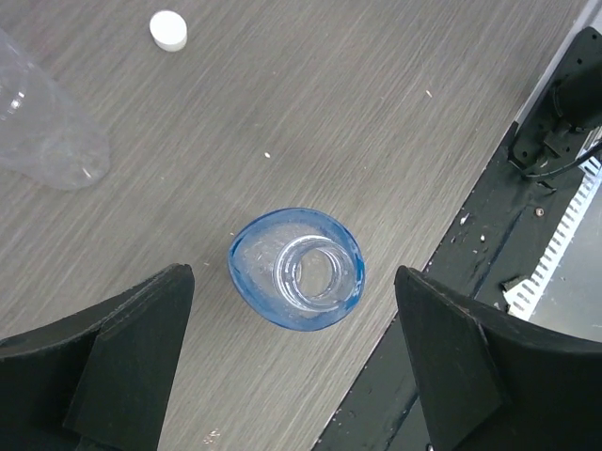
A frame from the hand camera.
Edge to edge, the bottle @ (295, 262) spans 59 mm.
The distance of the white cap @ (167, 25) from the bottle @ (295, 262) is about 287 mm.
Relative to the camera, the bottle @ (295, 262) sits at a depth of 147 mm.
